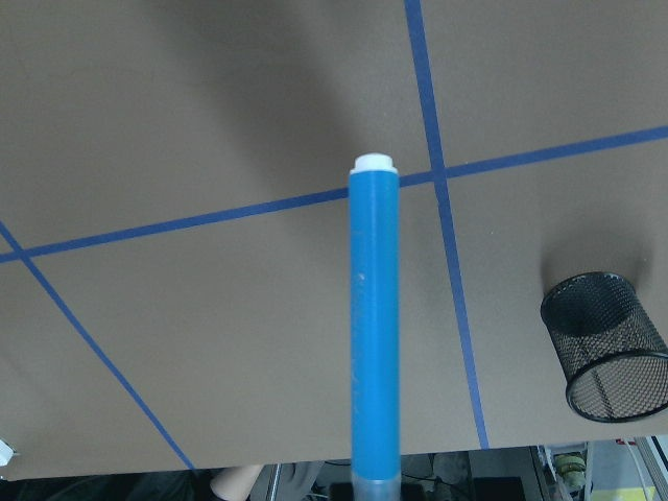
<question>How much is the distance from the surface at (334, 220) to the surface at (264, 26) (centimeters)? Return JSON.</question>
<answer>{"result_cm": 16.2}</answer>
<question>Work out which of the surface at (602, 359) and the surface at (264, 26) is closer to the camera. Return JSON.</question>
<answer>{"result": "surface at (264, 26)"}</answer>
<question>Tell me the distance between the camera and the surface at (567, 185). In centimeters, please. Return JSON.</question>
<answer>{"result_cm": 37.5}</answer>
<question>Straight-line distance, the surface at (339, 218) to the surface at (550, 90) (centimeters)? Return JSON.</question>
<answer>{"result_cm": 18.6}</answer>
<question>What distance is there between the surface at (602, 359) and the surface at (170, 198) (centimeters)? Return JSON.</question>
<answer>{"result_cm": 38.0}</answer>
